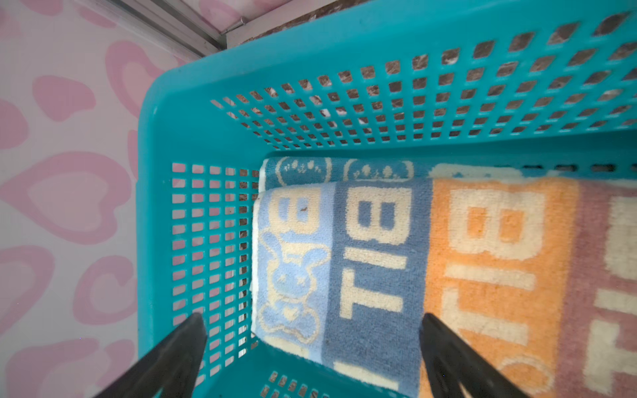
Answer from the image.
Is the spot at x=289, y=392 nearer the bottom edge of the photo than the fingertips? yes
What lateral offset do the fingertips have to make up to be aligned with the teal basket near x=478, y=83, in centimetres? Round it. right 8
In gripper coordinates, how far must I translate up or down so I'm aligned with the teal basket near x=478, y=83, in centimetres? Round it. up 9
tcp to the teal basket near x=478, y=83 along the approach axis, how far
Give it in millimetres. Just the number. 47
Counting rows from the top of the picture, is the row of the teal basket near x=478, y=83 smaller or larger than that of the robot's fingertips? smaller
